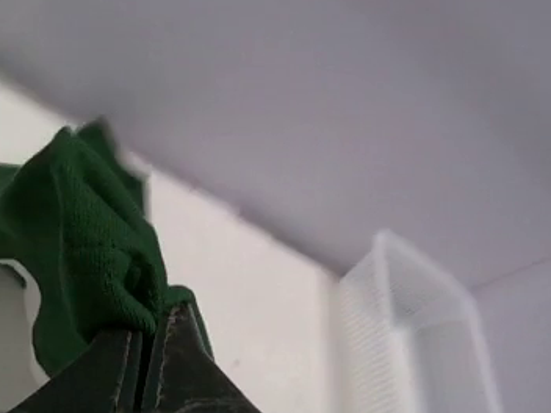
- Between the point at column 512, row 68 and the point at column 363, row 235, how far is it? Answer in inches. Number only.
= 12.8
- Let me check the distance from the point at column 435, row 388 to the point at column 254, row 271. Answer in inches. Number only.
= 15.4
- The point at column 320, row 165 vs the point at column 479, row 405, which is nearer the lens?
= point at column 320, row 165
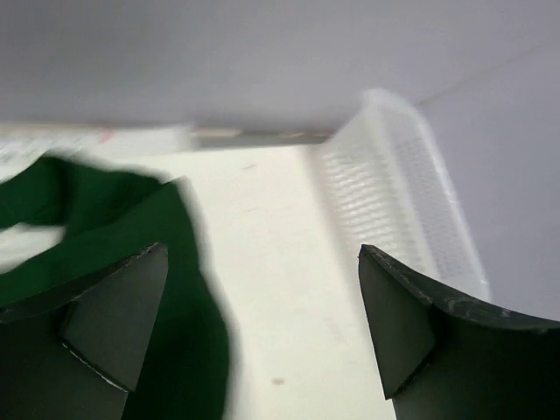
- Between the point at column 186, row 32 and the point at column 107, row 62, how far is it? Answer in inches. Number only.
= 2.0
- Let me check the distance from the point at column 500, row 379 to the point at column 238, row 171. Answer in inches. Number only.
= 12.3
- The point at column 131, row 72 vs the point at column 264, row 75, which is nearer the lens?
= point at column 131, row 72
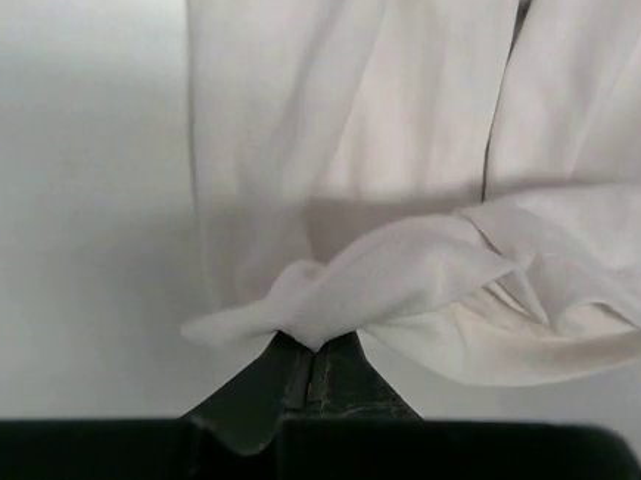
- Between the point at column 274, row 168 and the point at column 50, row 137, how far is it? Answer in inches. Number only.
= 3.1
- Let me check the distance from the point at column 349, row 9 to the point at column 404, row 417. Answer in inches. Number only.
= 6.7
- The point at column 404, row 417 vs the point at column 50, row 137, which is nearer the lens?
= point at column 404, row 417
